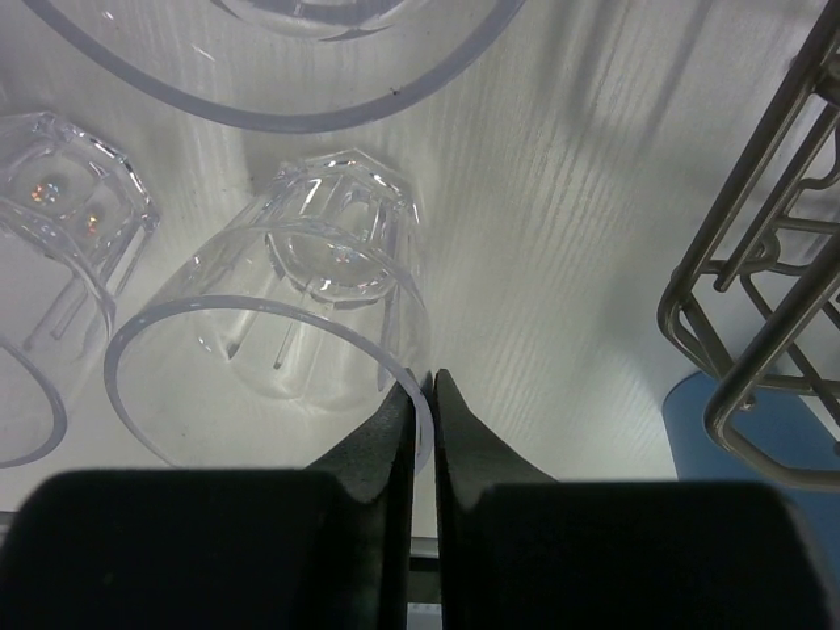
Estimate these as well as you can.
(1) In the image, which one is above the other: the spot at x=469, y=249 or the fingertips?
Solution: The spot at x=469, y=249
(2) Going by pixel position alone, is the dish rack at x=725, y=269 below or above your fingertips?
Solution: Above
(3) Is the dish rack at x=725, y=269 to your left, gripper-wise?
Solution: No
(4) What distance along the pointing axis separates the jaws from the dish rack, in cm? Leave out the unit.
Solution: 2.6
